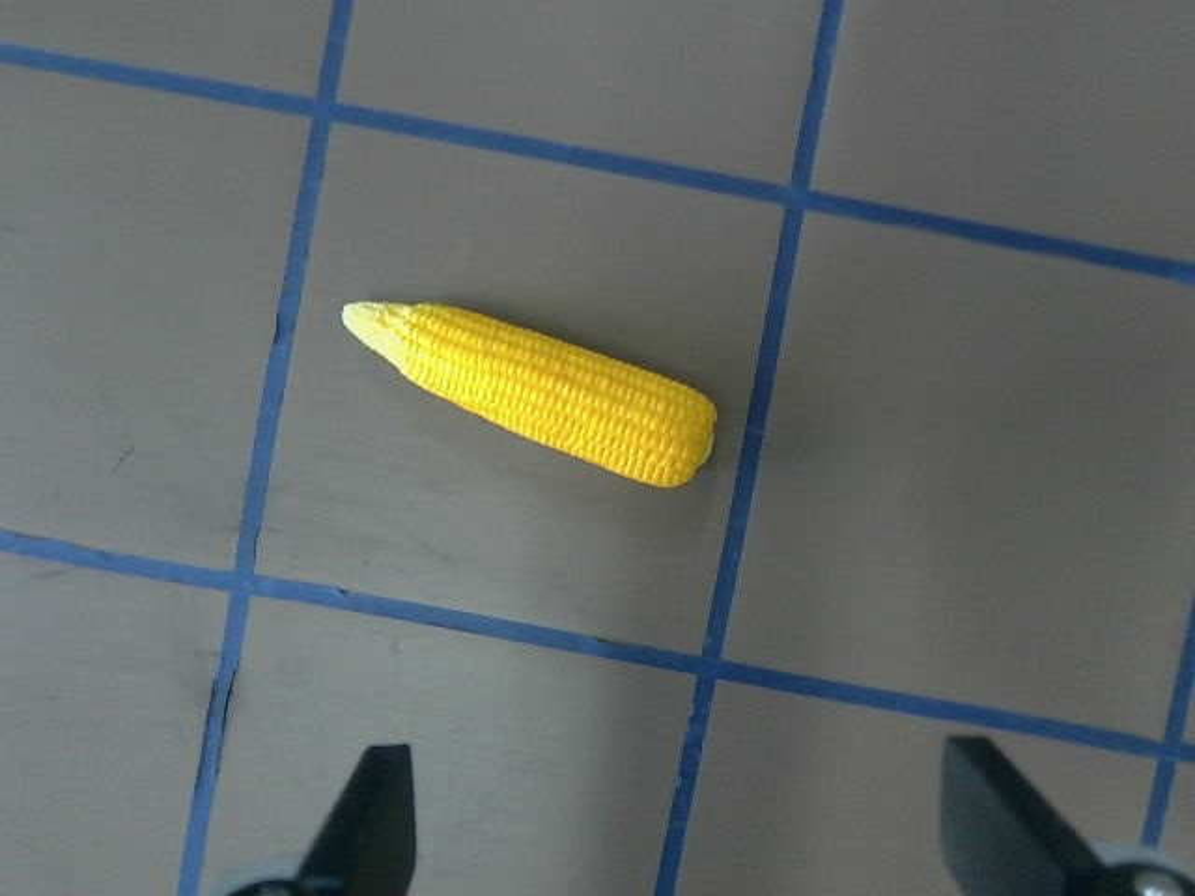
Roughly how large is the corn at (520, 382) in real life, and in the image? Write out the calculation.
Physical size ≈ 18.2 cm
Edge pixels: (344, 319), (708, 449)
Apparent size = √((708 − 344)² + (449 − 319)²) = 387 px
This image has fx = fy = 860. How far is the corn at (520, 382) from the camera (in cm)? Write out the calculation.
Distance = focal length × physical size / apparent size = 860 × 18.2 / 387 = 40.4 cm
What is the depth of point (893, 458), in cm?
43.5
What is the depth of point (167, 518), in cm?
43.6
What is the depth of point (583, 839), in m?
0.441
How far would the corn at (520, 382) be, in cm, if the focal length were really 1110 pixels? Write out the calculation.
Distance = focal length × physical size / apparent size = 1110 × 18.2 / 387 = 52.2 cm
